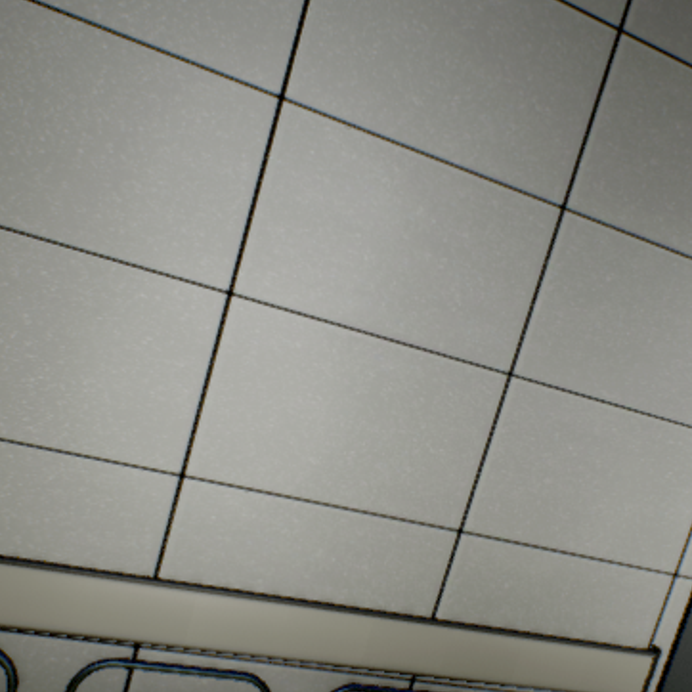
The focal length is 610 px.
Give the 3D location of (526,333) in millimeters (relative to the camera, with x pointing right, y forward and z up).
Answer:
(523, 1744, 29)

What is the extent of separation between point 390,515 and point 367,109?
3.56 feet

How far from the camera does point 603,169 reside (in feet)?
5.70

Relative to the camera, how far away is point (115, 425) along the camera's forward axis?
5.05 ft

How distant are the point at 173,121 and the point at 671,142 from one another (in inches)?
54.0

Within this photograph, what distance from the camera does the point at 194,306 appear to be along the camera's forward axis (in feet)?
5.08

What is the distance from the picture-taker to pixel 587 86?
1700 millimetres

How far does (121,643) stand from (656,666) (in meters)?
1.74

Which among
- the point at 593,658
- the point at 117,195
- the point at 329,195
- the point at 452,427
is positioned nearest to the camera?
the point at 117,195

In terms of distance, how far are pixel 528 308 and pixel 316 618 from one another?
106 cm

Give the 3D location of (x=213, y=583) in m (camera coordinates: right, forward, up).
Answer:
(-0.36, 1.63, -0.65)

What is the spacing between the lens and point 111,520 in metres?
1.56

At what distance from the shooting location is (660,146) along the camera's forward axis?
1.77m

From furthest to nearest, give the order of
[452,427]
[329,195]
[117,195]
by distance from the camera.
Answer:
[452,427]
[329,195]
[117,195]

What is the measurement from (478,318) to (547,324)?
0.71 ft

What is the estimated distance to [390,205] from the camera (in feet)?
5.33

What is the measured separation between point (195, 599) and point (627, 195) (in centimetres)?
164

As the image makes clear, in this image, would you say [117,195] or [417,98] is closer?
[117,195]

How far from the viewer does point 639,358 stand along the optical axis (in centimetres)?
183

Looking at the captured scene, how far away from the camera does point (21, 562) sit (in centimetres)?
149

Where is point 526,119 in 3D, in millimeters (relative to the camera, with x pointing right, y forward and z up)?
(489, 1675, 600)

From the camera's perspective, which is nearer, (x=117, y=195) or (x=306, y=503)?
(x=117, y=195)
